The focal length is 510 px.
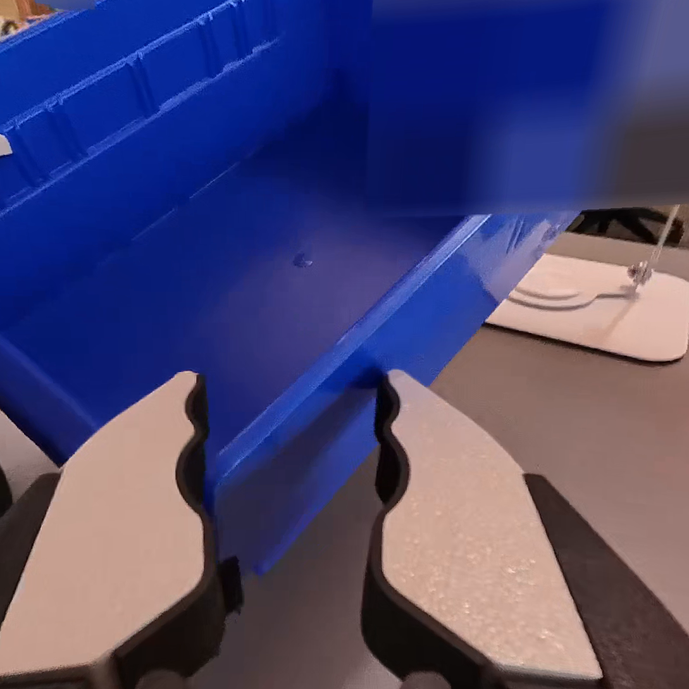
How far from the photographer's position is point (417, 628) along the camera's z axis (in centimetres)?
6.4

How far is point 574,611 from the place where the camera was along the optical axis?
6.8 centimetres

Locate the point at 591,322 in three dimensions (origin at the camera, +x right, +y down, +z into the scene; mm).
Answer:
(196, -13, 443)

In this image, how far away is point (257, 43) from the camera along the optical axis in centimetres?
29.9

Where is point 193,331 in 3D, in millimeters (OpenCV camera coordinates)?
(-73, -5, 240)

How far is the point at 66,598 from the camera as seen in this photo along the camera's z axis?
0.062 metres

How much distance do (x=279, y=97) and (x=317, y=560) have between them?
266mm

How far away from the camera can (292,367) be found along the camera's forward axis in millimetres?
225

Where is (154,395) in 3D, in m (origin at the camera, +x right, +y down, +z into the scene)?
(-0.043, 0.012, 0.109)

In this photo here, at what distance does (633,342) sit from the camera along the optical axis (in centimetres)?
41.7

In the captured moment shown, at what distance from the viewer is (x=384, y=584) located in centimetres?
6.9

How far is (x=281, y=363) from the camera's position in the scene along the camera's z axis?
22.7 cm

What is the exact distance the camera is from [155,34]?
0.256 metres
